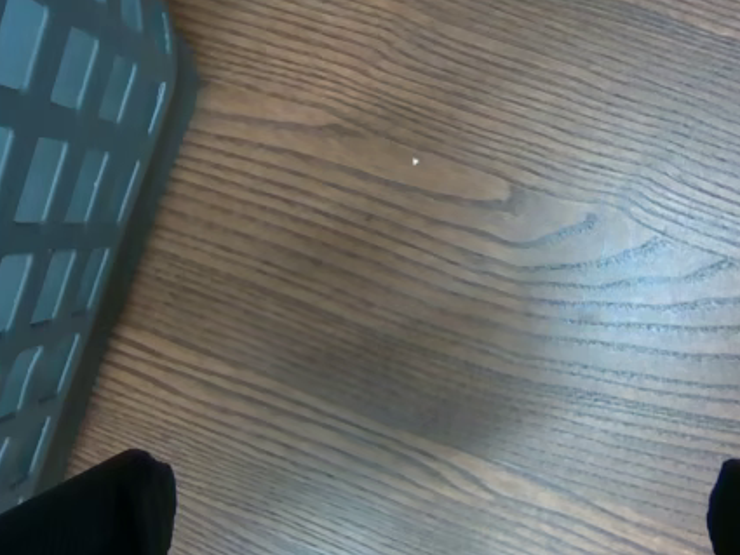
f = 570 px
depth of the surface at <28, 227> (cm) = 18
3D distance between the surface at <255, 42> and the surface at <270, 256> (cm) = 10
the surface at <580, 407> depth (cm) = 24
